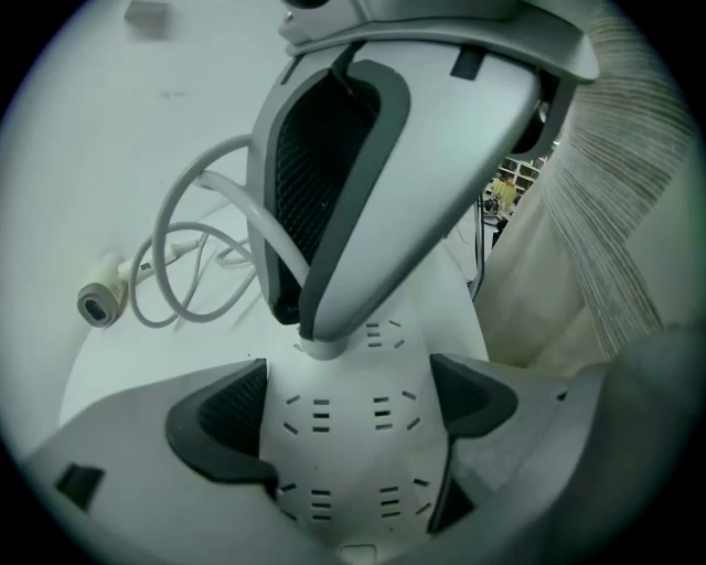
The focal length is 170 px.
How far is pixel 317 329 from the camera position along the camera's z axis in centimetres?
6.4

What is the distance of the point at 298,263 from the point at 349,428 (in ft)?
0.25

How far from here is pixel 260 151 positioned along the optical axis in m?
0.07

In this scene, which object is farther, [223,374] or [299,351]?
[299,351]

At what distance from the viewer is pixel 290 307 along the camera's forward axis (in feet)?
0.30

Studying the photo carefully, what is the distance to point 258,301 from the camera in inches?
5.63

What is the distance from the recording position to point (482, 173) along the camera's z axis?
1.26 inches

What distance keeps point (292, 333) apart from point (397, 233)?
0.09 m

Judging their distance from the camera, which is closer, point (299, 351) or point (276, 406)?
point (276, 406)

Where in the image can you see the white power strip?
[354,441]

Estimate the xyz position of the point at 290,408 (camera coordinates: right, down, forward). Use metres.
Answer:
(-0.030, 0.063, 0.067)

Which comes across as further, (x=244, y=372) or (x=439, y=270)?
(x=439, y=270)

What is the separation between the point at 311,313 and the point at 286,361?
4.5 centimetres

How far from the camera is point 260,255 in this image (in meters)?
0.07

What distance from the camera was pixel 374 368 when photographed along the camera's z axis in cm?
8.2

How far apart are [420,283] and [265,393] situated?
14.2cm

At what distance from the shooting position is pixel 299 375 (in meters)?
0.08

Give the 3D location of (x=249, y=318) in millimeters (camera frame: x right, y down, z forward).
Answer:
(-89, 33, 130)
